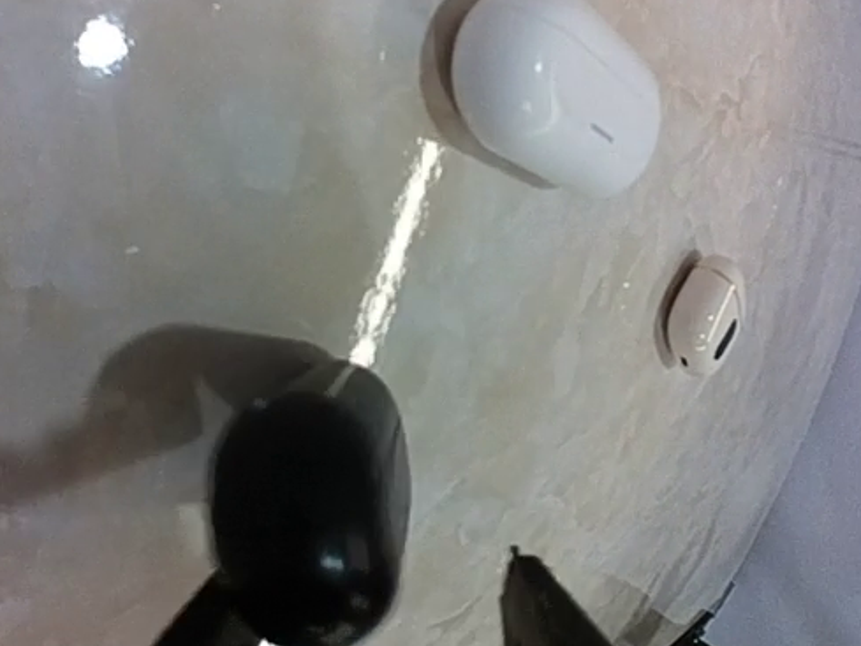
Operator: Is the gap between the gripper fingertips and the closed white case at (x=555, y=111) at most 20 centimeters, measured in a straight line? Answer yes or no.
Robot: Yes.
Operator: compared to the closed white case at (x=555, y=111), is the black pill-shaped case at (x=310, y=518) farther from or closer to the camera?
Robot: closer
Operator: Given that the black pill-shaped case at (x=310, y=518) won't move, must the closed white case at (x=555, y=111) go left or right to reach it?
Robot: left
